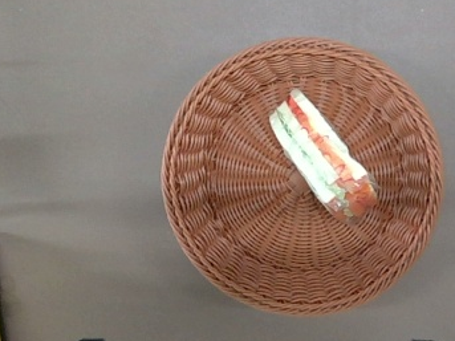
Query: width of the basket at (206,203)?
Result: 0.295 meters
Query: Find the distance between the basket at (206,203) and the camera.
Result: Roughly 0.581 meters.
